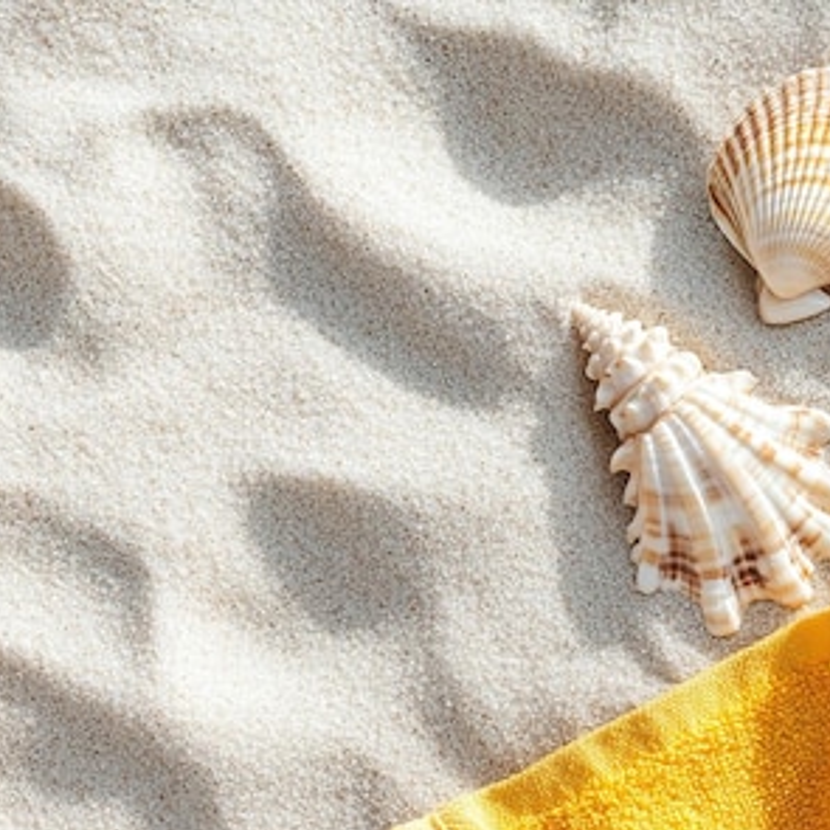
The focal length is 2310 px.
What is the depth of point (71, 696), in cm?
68.5
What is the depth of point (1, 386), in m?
0.683
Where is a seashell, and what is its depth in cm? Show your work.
Location: (713, 474)
Edge pixels: (586, 305), (806, 600)
Span in the image = sqrt((806 - 586)^2 + (600 - 305)^2) = 368 px
True span: about 10.8 cm
Depth = focal length * true span / span in the image = 2310 * 10.8 / 368 = 67.8 cm
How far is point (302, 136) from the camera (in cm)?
68.5
